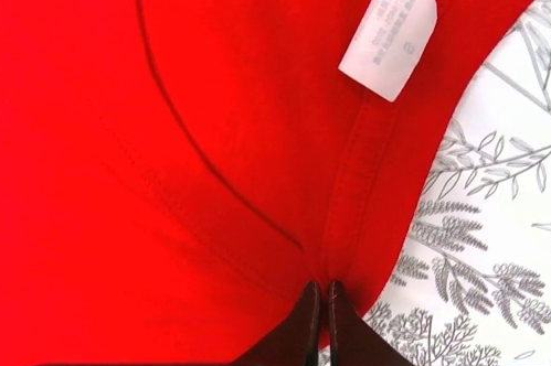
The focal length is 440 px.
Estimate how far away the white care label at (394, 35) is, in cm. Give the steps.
Real size ≈ 1.7 cm
Edge pixels: (363, 20), (423, 50)
Size in pixels = √((423 − 363)² + (50 − 20)²) = 67 px
Distance from the camera = focal length × real size ÷ size in pixels = 440 × 1.7 ÷ 67 = 11.2 cm
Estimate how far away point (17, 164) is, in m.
0.14
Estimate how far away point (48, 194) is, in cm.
14.2
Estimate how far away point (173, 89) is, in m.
0.12
